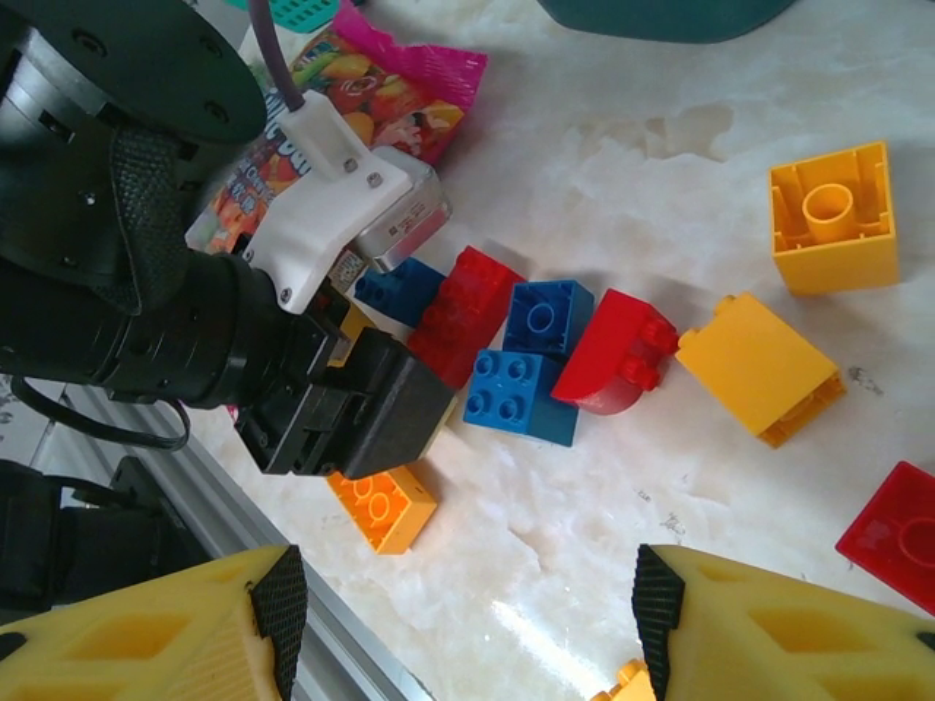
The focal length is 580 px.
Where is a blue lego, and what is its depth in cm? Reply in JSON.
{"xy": [512, 386], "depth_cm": 22.8}
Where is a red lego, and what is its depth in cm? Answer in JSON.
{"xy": [891, 539], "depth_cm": 15.8}
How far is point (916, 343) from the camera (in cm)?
18.3
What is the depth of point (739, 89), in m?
0.243
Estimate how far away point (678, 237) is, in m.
0.243
